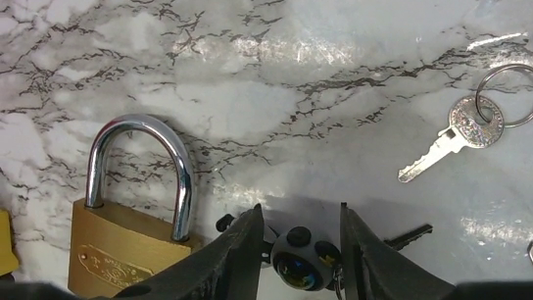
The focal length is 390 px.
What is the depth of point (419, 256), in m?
0.157
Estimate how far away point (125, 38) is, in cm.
17.2
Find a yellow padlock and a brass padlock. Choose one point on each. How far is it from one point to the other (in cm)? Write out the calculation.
Yellow padlock: pixel (10, 264), depth ≈ 21.1 cm
Brass padlock: pixel (122, 245), depth ≈ 17.6 cm
Gap in the image plane ≈ 8.3 cm
Depth gap = 21.1 - 17.6 = 3.5 cm
Total distance = sqrt(gap in the image plane^2 + depth gap^2) = sqrt(8.3^2 + 3.5^2) = 9.0 cm
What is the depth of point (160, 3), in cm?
16.4
